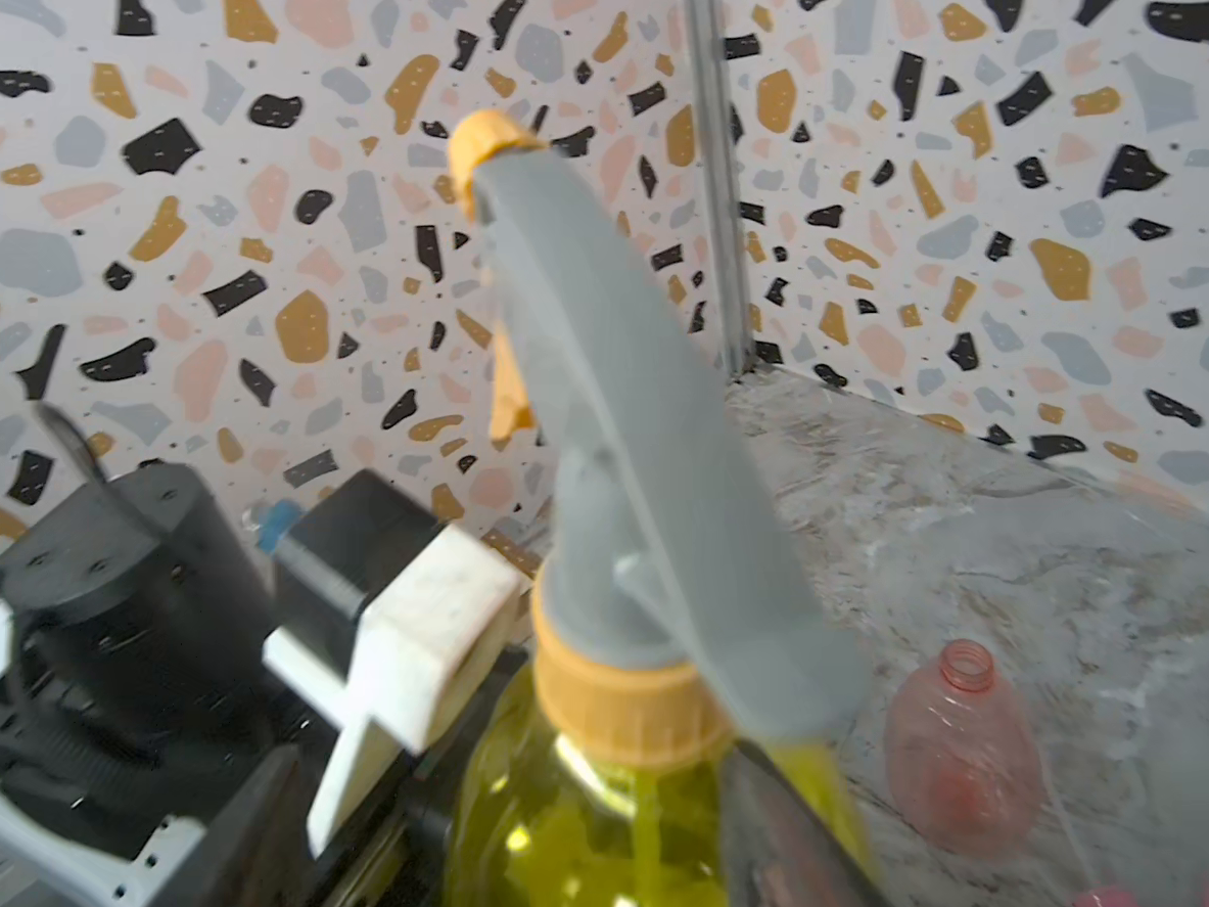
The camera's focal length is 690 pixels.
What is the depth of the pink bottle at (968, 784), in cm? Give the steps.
Actual span ≈ 13.4 cm
Opposite edges: (926, 667), (994, 857)
Span in pixels = √((994 - 926)² + (857 - 667)²) = 202 px
Depth = focal length · actual span / span in pixels = 690 · 13.4 / 202 = 45.8 cm
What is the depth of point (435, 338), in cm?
74.8
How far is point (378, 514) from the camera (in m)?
0.152
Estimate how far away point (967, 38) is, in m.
0.595
